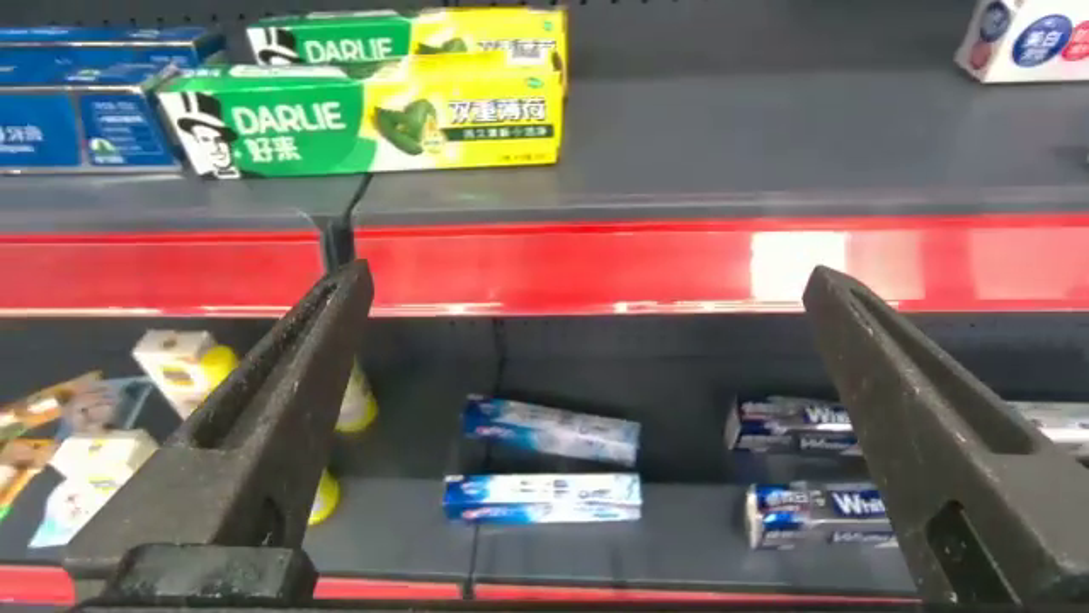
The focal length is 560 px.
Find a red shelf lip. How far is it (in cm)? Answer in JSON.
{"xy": [946, 263], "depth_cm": 24.2}
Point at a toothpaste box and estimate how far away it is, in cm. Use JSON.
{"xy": [485, 499], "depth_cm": 54.2}
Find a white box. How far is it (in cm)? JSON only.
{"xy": [1026, 40], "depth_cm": 30.4}
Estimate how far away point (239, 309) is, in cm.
25.9
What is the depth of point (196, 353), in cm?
54.6
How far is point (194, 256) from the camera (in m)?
0.25
